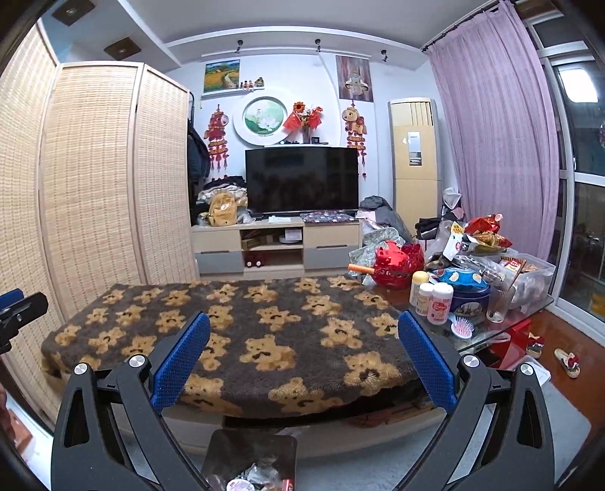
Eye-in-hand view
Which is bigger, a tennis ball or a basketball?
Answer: A basketball
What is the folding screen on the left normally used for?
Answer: It is used to divide a room or give privacy.
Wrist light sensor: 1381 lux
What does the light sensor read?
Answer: 1381 lux
In this image, which is closer: the spot near x=397, y=263 or the spot near x=465, y=293?
Answer: The spot near x=465, y=293
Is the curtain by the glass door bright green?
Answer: No, the curtain is light purple.
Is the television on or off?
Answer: It looks switched off.
